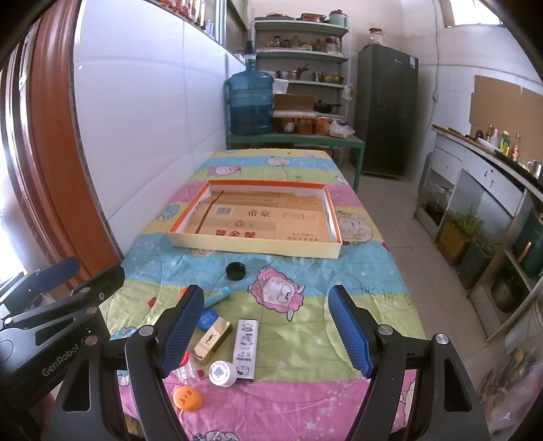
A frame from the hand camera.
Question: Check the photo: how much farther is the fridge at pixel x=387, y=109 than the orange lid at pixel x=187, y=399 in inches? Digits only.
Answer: 56.2

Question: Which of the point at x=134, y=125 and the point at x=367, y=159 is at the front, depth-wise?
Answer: point at x=134, y=125

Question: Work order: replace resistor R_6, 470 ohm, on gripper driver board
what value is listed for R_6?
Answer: R_6 is listed as 470 ohm.

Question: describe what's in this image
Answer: A black gripper is over a table with a colorful patterned cloth, with small objects near the jaws, a shallow open box farther back, and kitchen-style shelving in the background.

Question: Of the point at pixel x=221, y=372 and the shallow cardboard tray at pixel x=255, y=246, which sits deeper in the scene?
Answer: shallow cardboard tray

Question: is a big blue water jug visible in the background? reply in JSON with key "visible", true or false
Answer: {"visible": true}

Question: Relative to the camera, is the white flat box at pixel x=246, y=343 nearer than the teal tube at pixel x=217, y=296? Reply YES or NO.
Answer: YES

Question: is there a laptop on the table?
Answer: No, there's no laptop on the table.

